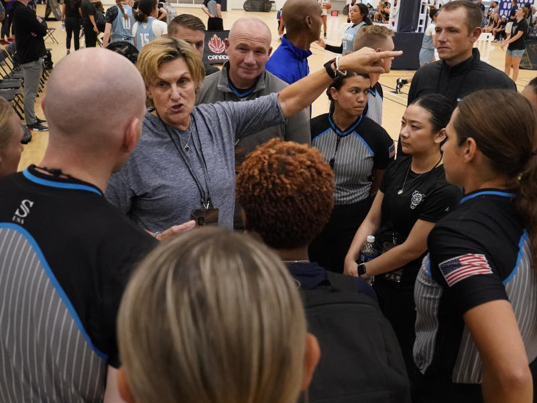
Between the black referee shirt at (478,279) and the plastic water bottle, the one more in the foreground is the black referee shirt.
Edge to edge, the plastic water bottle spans five centimetres.
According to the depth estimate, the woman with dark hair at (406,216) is two hundred fourteen centimetres from the camera.
